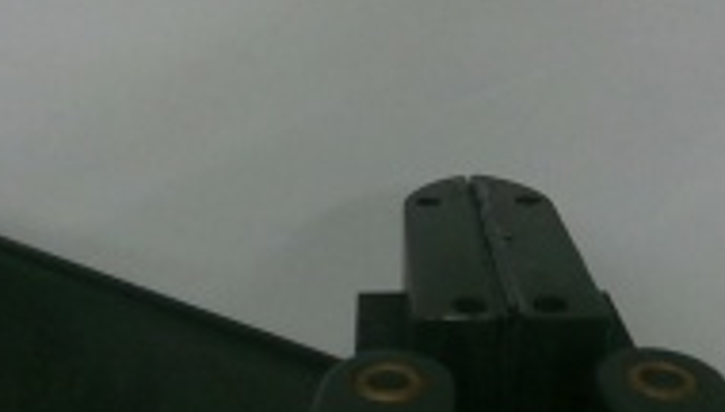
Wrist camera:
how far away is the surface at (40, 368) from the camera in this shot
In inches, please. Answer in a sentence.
The camera is separated from the surface at (40, 368) by 3.9 in.
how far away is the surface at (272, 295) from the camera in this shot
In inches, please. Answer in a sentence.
The camera is separated from the surface at (272, 295) by 4.6 in.
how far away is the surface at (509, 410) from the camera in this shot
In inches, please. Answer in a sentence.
The camera is separated from the surface at (509, 410) by 3.0 in.
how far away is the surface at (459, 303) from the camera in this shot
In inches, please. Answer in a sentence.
The camera is separated from the surface at (459, 303) by 3.1 in.
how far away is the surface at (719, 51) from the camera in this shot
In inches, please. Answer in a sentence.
The camera is separated from the surface at (719, 51) by 4.8 in.
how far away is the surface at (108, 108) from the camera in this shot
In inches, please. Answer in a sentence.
The camera is separated from the surface at (108, 108) by 5.3 in.
